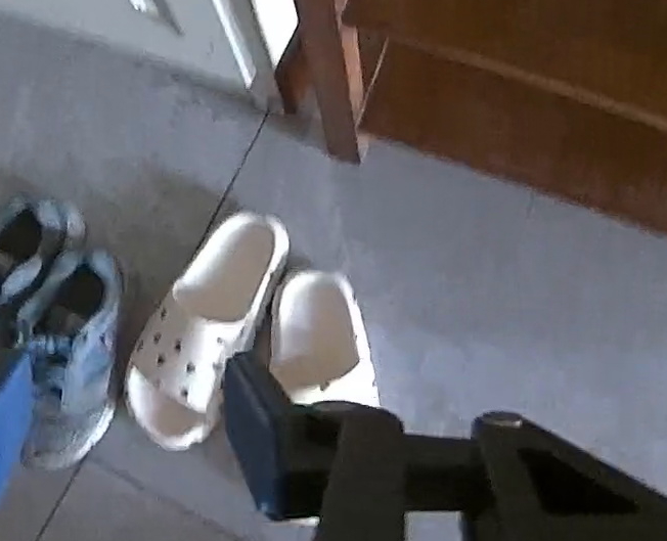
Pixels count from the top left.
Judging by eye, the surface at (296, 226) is 82.5 centimetres from the camera.
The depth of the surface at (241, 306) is 76.0 centimetres.
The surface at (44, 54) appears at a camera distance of 90.9 centimetres.
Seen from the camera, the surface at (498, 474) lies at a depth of 8.3 centimetres.
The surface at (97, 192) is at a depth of 85.6 centimetres.
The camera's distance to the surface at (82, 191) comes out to 85.8 centimetres.
